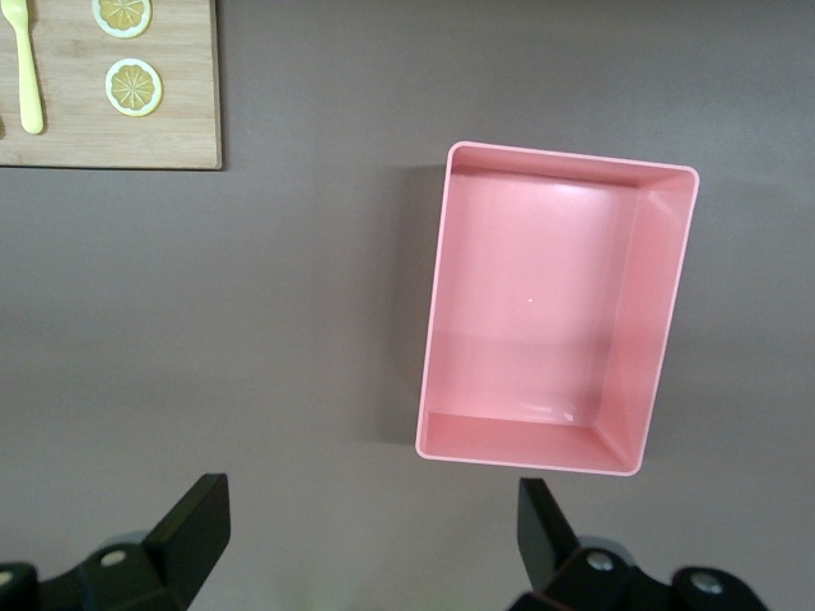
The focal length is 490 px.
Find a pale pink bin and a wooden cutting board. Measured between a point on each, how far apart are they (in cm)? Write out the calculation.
Pale pink bin: at (562, 247), depth ≈ 57.2 cm
Wooden cutting board: at (85, 134), depth ≈ 53.9 cm
Difference across the image ≈ 54.9 cm
Depth difference = 57.2 − 53.9 = 3.3 cm
Straight-line distance = √(difference across the image² + depth difference²) = √(54.9² + 3.3²) = 55.0 cm
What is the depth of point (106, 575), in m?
0.099
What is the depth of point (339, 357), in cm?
59.9
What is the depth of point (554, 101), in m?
0.545
